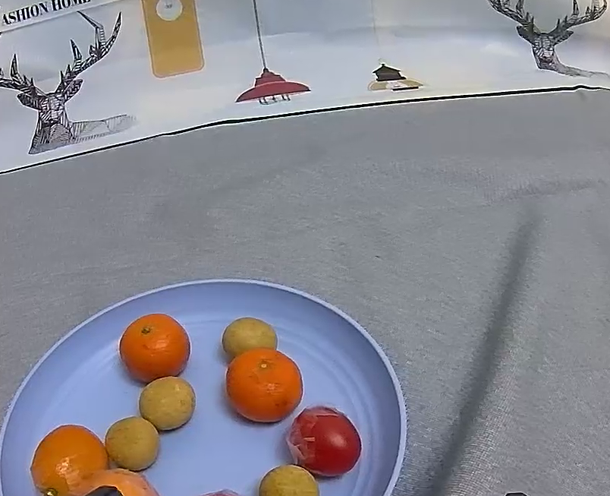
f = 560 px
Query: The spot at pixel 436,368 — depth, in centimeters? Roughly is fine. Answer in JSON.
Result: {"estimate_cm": 30}
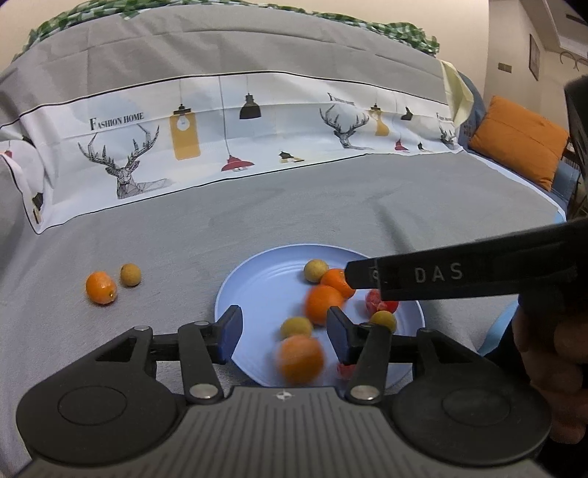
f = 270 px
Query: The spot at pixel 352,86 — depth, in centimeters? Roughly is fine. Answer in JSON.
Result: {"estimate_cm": 73}
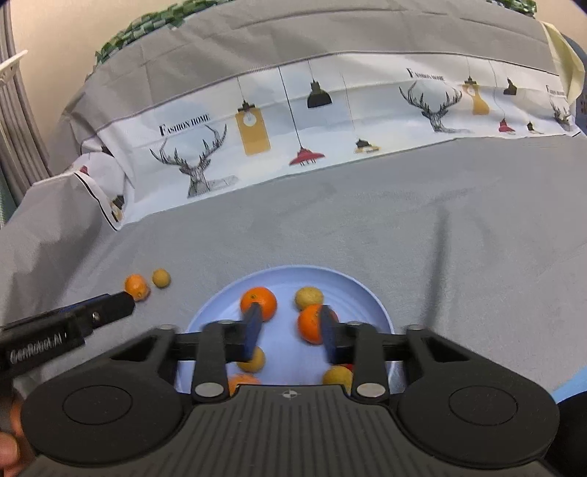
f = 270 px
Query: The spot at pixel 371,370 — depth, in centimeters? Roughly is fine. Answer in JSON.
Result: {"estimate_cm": 7}
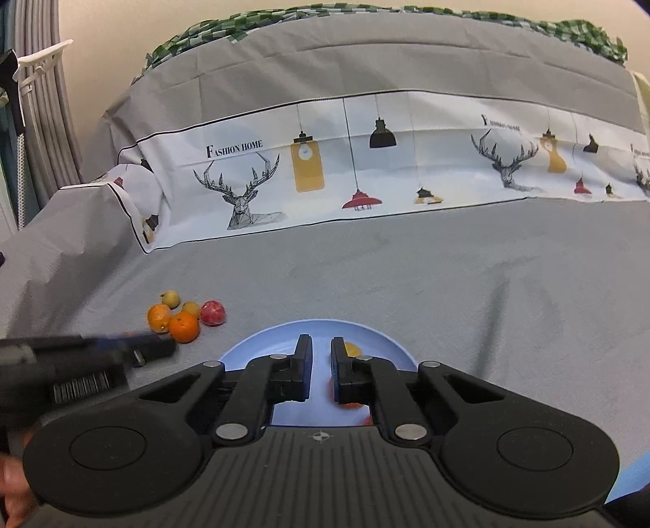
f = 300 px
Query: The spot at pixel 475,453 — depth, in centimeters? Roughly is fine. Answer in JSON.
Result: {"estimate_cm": 5}
